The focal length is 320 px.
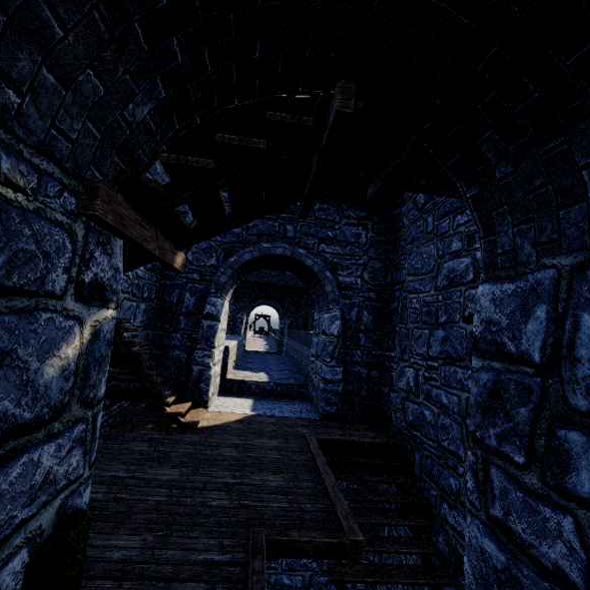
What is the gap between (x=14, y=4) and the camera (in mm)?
1109

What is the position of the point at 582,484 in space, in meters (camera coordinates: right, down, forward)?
(1.47, 0.97, 1.67)

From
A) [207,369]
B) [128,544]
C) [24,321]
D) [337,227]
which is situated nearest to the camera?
[24,321]

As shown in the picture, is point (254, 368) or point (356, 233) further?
point (254, 368)

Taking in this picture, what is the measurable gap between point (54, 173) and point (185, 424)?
590 cm

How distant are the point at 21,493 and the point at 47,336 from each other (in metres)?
0.75

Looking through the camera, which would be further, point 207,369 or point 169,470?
point 207,369

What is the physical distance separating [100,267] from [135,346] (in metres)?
5.55

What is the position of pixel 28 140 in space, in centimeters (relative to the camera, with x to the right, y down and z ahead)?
(-113, -66, 133)

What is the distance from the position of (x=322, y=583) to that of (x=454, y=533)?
4.73 m

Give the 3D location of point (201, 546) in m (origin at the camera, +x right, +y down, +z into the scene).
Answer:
(-0.93, 2.49, 3.13)

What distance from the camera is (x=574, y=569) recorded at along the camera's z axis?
166 cm

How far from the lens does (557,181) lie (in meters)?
1.91

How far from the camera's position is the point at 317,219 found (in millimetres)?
8691

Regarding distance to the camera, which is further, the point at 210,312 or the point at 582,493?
the point at 210,312

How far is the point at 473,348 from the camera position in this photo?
2636 millimetres

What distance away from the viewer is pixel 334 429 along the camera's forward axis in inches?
288

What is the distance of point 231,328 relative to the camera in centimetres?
1981

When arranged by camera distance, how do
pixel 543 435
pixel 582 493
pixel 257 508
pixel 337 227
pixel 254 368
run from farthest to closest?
pixel 254 368, pixel 337 227, pixel 257 508, pixel 543 435, pixel 582 493

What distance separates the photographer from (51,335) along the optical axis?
1.61m

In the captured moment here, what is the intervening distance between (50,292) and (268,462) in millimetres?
4663

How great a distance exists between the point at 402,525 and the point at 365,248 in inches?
242

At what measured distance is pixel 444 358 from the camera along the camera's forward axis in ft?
19.0
